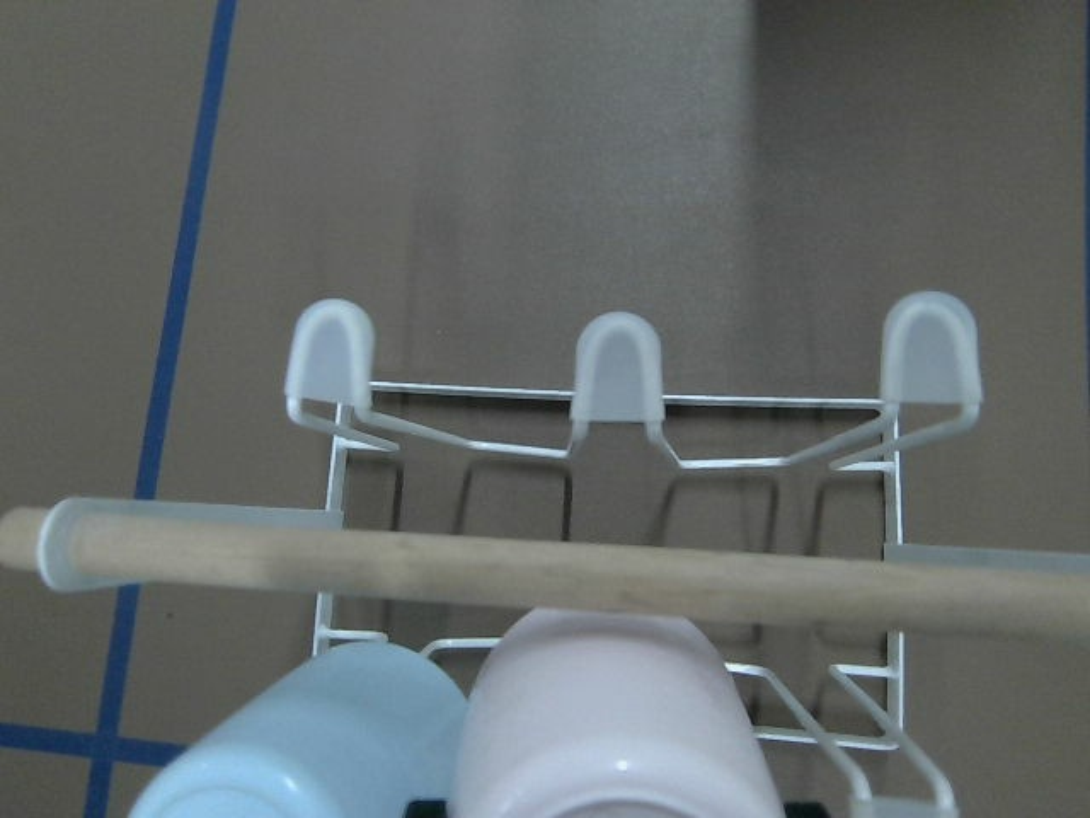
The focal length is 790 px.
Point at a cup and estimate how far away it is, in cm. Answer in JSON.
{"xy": [603, 714], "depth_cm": 13.6}
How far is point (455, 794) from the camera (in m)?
0.15
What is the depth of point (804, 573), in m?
0.15
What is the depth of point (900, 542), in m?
0.31
